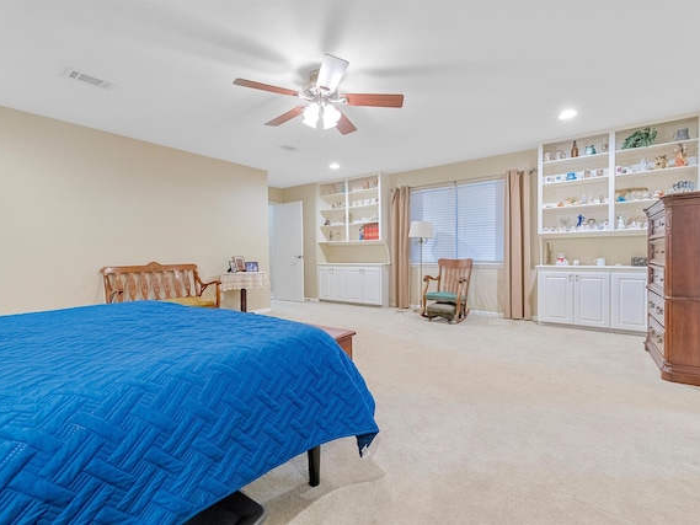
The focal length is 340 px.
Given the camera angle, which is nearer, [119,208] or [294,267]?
[119,208]

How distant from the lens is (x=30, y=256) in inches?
143

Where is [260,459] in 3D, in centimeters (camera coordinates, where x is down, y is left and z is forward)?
(66, 30, 114)

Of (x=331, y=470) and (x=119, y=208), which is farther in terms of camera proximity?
(x=119, y=208)

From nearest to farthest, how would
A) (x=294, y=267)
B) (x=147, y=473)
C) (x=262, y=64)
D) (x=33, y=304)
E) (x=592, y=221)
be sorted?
(x=147, y=473)
(x=262, y=64)
(x=33, y=304)
(x=592, y=221)
(x=294, y=267)

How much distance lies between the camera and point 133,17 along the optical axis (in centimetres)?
219

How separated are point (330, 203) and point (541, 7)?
554cm

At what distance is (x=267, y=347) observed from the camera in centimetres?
128

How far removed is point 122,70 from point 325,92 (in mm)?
1637

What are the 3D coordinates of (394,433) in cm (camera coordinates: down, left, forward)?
(98, -26, 195)

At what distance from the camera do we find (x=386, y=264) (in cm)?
643

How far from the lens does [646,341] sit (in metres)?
3.45

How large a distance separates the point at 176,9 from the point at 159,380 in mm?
2252

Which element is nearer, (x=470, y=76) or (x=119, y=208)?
(x=470, y=76)

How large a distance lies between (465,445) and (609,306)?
11.3 feet

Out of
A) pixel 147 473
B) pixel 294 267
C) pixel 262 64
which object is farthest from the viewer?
pixel 294 267

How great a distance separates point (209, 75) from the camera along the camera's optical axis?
2869 mm

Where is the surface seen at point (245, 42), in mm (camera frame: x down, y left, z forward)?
(-1552, 734, 2429)

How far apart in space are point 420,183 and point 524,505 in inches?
212

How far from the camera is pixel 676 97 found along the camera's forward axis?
3303 mm

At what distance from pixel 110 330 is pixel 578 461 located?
231cm

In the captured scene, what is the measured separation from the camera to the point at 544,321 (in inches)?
182

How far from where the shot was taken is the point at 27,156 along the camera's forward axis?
143 inches
